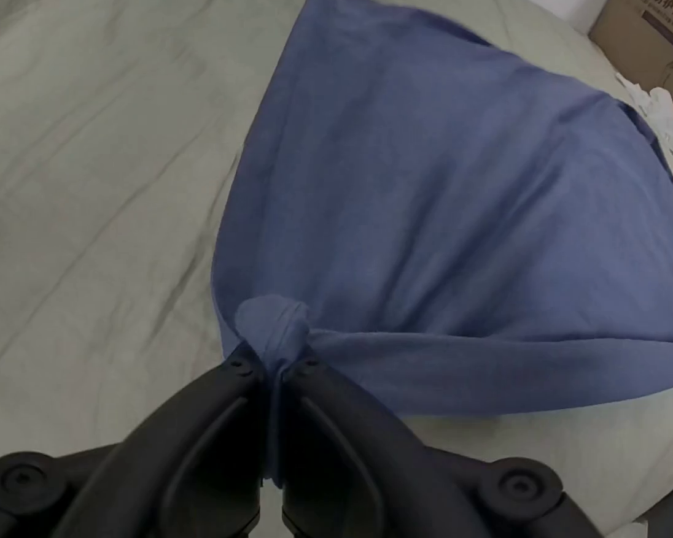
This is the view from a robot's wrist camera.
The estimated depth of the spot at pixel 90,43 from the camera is 19.9 centimeters.
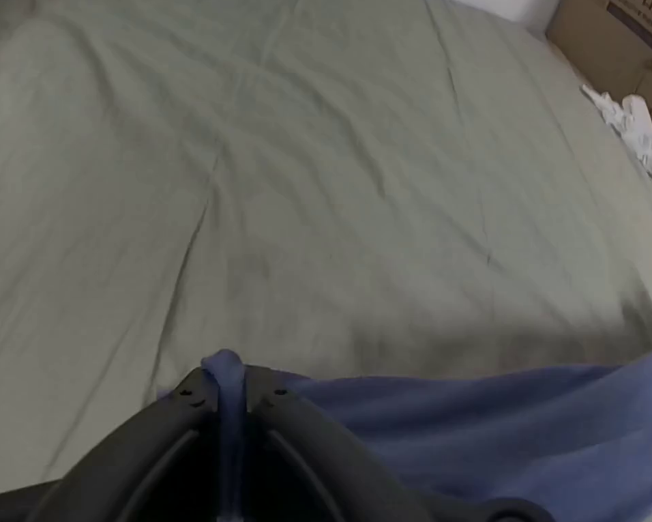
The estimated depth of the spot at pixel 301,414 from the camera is 8.6 centimeters.
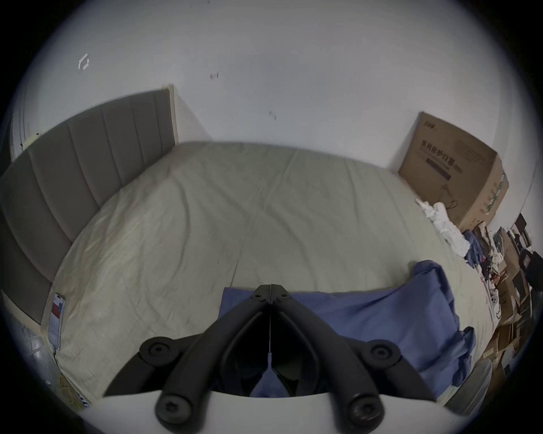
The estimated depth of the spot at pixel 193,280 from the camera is 25.5 centimeters.
